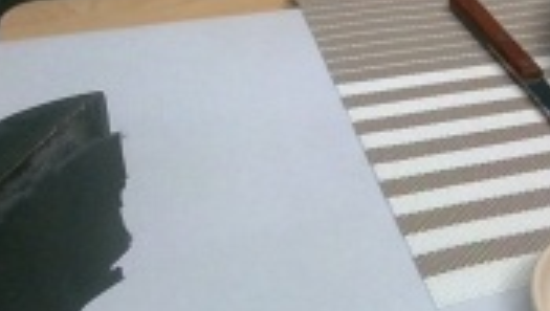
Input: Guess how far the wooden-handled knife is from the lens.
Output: 32.9cm
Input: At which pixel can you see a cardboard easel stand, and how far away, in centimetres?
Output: I can't tell, because I don't see any cardboard easel stand.
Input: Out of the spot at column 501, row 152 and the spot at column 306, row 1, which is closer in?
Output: the spot at column 501, row 152
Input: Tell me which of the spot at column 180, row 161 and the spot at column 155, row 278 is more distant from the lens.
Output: the spot at column 180, row 161
